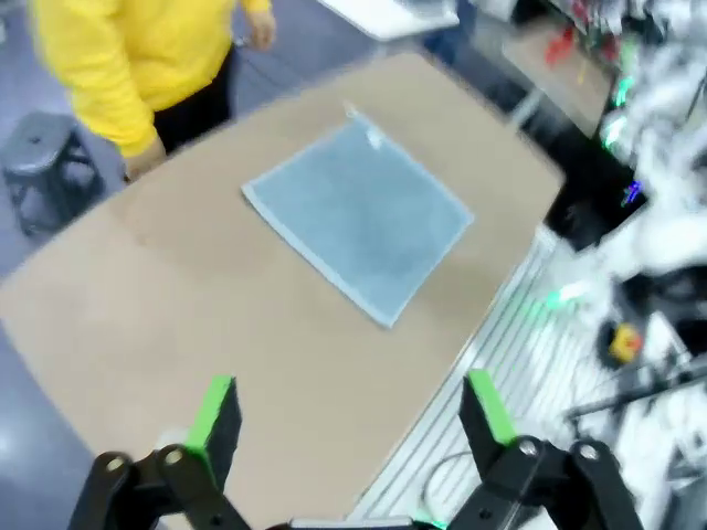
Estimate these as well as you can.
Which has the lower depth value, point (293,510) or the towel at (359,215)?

point (293,510)

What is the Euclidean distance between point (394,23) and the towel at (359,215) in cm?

78 cm

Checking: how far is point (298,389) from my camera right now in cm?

55 cm

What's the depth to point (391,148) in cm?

81 cm

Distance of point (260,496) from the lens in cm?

47 cm

